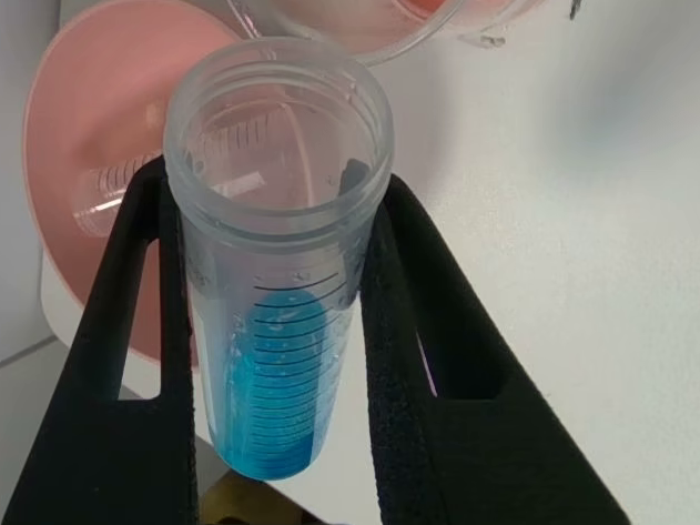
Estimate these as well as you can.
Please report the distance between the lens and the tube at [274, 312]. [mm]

117

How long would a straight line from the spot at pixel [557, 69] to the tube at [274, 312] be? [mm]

190

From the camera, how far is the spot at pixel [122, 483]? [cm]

6.9

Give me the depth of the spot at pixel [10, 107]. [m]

0.355

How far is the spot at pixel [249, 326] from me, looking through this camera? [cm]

12.0

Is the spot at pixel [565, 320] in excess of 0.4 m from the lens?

Nope.

